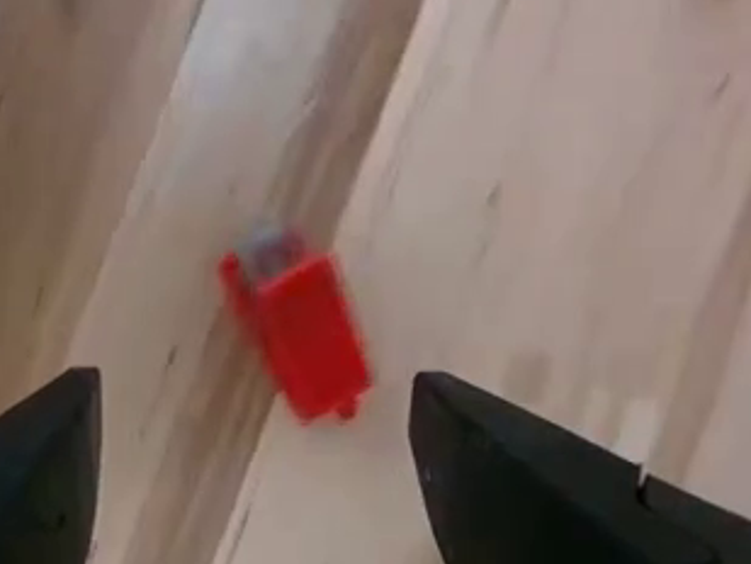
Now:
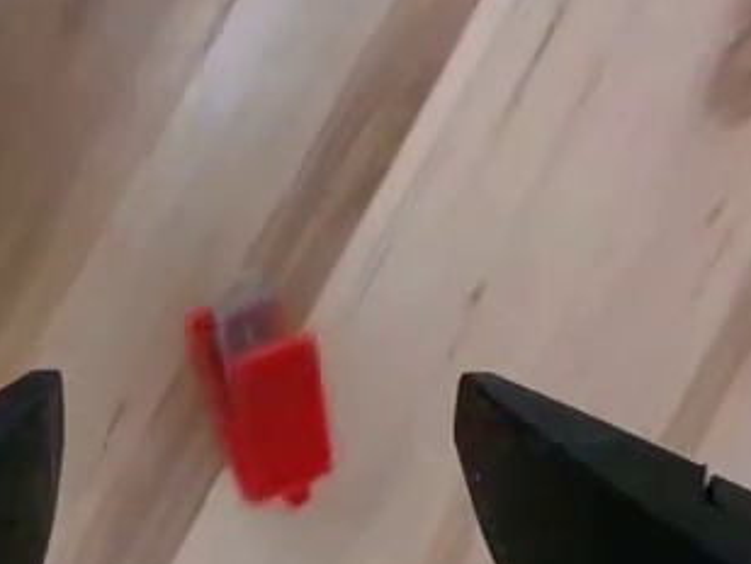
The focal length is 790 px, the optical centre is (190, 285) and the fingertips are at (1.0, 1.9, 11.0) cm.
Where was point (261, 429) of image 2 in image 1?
[299, 352]
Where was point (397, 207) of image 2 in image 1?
[404, 126]
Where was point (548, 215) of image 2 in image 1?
[553, 110]
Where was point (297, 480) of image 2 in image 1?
[342, 395]
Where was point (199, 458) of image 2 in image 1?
[253, 384]
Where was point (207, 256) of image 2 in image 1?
[230, 197]
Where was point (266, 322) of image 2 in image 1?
[289, 252]
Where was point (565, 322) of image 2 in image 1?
[588, 208]
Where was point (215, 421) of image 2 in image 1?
[259, 350]
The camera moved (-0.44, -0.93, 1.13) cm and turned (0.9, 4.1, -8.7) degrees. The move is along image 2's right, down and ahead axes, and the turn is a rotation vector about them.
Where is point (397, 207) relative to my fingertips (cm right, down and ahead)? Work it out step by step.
Match in image 1: (404, 126)
Lens distortion: small
Without the rotation = (404, 126) rotated by (-0.9, -4.1, 8.7) degrees = (364, 171)
Parallax in y = 171 − 207 = -36 px
Pixels from centre = 171 − 285 = -114 px
Depth = (focal length × move down − pixels from centre × move ahead) ÷ parallax = (790 × (-0.93) − (-114) × 1.13) ÷ (-36) = (-734.7 − (-128.82)) ÷ (-36) = -605.88 ÷ (-36) = 16.8 cm
Right of the camera = (x − centre x) × depth ÷ focal length = (397 − 190) × 16.8 ÷ 790 = 4.4 cm
Down from the camera = (y − centre y) × depth ÷ focal length = (207 − 285) × 16.8 ÷ 790 = -1.7 cm
Offset = (right, down, depth) − fingertips = (4.4, -1.7, 16.8) − (1.0, 1.9, 11.0) = (3.4, -3.6, 5.8) cm
Would closing now pinch that exact spot? no
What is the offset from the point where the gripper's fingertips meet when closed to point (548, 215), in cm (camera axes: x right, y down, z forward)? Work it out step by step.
Match in image 1: (553, 110)
Lens distortion: small
Without the rotation = (553, 110) rotated by (-0.9, -4.1, 8.7) degrees = (506, 179)
Parallax in x = 506 − 548 = -42 px
Pixels from centre = 506 − 190 = 316 px
Depth = (focal length × move right − pixels from centre × move ahead) ÷ parallax = (790 × (-0.44) − 316 × 1.13) ÷ (-42) = (-347.6 − 357.08) ÷ (-42) = -704.68 ÷ (-42) = 16.8 cm
Right of the camera = (x − centre x) × depth ÷ focal length = (548 − 190) × 16.8 ÷ 790 = 7.6 cm
Down from the camera = (y − centre y) × depth ÷ focal length = (215 − 285) × 16.8 ÷ 790 = -1.5 cm
Offset = (right, down, depth) − fingertips = (7.6, -1.5, 16.8) − (1.0, 1.9, 11.0) = (6.6, -3.4, 5.8) cm
Would closing now pinch that exact spot? no
